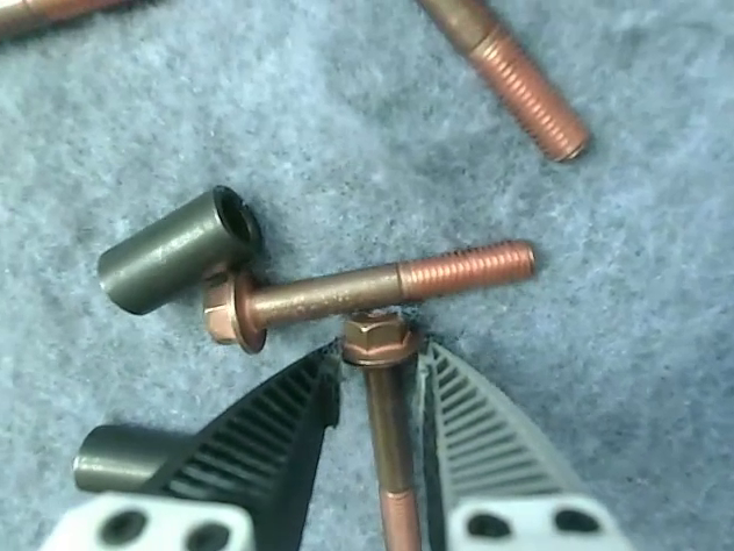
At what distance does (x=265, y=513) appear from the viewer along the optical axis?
0.263 ft

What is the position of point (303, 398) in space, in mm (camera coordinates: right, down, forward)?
(-13, 25, 106)

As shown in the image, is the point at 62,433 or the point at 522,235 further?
the point at 62,433

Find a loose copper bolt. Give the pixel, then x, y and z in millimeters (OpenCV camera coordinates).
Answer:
(389, 451), at (5, 42, 125)

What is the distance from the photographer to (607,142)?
0.337 ft

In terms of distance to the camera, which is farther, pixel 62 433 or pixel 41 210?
pixel 62 433

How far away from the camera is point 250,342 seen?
0.368 ft

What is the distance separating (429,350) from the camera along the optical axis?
11.6 centimetres

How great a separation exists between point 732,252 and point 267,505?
0.102 metres

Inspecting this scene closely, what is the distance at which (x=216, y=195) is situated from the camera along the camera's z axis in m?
0.106

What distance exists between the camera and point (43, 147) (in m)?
0.113

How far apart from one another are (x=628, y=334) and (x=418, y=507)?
0.067 metres

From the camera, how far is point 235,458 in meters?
0.090

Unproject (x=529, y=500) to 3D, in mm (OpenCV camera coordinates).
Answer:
(24, 33, 77)

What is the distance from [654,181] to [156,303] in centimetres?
10.7

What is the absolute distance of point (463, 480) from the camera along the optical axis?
8.3 centimetres

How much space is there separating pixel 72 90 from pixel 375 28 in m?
0.064

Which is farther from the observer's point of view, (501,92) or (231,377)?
(231,377)
